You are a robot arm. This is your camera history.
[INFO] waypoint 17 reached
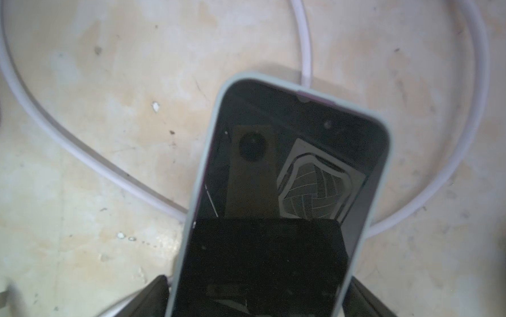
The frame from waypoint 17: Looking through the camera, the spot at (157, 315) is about 7.9 cm away.
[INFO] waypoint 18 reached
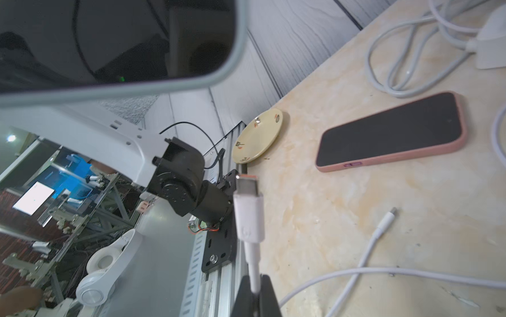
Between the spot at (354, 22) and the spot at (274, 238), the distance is 48.9 cm.
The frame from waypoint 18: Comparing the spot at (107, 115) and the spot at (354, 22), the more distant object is the spot at (354, 22).
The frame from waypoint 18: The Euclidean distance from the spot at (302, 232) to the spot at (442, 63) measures 25.6 cm.
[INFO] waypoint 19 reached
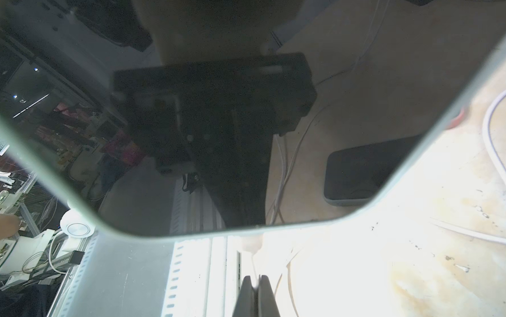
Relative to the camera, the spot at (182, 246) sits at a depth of 31.0 cm.
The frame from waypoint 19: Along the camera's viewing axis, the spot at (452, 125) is 18.7 cm out.
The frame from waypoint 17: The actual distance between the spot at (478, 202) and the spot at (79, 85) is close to 20.3 cm.
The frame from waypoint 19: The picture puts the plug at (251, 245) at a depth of 24.3 cm.
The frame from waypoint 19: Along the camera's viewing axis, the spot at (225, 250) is 25.9 cm out.
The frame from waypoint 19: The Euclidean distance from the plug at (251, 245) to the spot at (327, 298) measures 10.2 cm.
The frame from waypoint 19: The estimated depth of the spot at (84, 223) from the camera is 51.0 cm.
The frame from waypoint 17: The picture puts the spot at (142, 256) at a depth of 9.9 cm.
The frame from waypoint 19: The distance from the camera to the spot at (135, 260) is 36.8 cm.
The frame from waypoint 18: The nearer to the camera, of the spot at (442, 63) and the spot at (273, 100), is the spot at (442, 63).
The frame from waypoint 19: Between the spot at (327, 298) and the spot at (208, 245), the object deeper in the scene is the spot at (208, 245).
